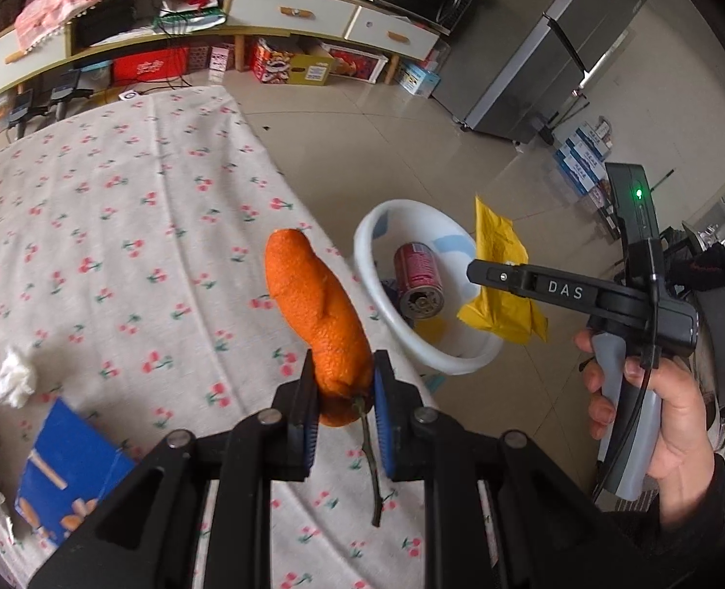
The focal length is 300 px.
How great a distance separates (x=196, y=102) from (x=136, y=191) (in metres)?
0.146

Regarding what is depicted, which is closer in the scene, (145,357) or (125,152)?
(145,357)

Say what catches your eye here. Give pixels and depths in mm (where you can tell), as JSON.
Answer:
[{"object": "cherry-print tablecloth", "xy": [116, 222], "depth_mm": 153}, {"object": "grey fridge", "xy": [543, 62]}, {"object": "orange peel", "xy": [317, 315], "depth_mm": 95}, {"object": "blue box", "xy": [67, 470]}, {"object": "wrapper", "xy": [498, 296]}, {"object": "crumpled tissue", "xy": [16, 383]}]

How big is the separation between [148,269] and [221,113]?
7.83 inches

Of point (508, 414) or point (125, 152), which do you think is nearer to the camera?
point (125, 152)

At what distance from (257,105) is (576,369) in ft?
4.624

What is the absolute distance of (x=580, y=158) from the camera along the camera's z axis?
2023 mm

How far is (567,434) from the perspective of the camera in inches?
27.57

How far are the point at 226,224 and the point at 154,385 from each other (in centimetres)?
12.0

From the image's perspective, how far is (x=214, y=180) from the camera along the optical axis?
204mm

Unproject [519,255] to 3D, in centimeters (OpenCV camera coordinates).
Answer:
(14.3, -3.4, 24.4)

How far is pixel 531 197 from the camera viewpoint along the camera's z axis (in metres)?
1.309

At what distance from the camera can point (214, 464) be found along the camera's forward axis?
0.062 metres

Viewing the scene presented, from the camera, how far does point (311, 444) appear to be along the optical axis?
0.246ft

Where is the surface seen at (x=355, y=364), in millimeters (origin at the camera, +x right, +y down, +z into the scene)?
(-2, 23, 96)

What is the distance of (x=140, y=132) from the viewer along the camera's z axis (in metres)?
0.188

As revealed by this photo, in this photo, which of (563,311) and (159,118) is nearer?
(159,118)

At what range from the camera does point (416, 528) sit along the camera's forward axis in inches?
5.91
